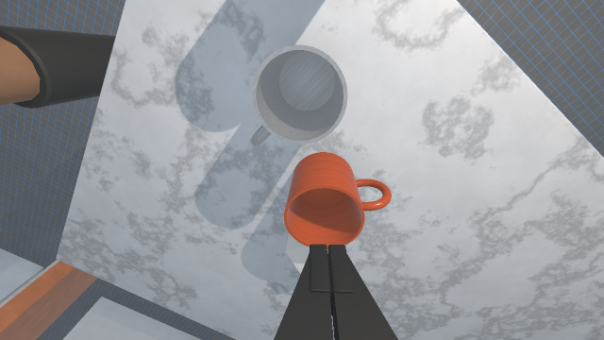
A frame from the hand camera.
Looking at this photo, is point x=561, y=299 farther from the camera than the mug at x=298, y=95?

yes

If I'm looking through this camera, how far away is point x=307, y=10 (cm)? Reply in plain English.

The photo places point x=307, y=10 at a depth of 24 cm.

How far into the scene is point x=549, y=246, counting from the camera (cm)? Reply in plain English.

Relative to the camera, point x=549, y=246 sits at a depth of 35 cm.

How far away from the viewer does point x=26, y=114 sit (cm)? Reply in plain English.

In camera coordinates, point x=26, y=114 has a depth of 99 cm.

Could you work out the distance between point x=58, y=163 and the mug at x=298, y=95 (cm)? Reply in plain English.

The distance from point x=58, y=163 to the mug at x=298, y=95 is 142 cm.

